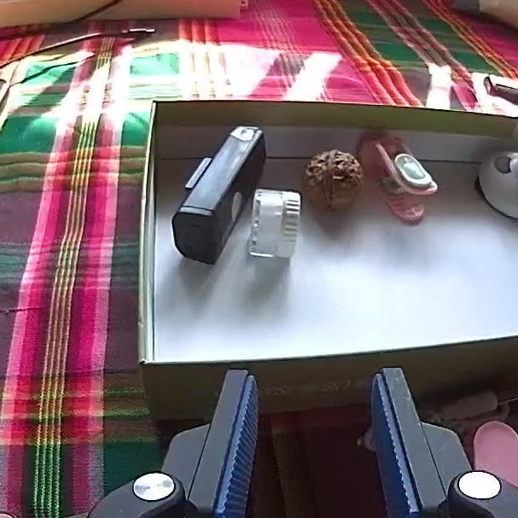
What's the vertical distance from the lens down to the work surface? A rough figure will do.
~165 mm.

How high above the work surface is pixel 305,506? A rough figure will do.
~0 mm.

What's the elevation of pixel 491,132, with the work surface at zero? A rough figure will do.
~25 mm.

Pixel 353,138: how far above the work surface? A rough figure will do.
~17 mm.

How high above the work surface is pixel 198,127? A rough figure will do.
~22 mm.

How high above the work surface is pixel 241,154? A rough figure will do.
~29 mm.

